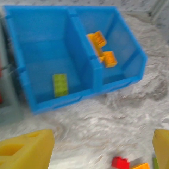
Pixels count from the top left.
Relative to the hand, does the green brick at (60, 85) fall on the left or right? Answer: Left
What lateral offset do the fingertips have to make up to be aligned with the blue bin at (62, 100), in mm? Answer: Left 88 mm
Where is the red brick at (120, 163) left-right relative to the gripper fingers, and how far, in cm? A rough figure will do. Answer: Right 4 cm
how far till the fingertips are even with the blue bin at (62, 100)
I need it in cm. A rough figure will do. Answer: 19 cm
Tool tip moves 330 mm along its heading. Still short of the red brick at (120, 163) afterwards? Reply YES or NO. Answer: NO
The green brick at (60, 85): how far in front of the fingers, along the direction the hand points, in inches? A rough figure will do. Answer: 10 in
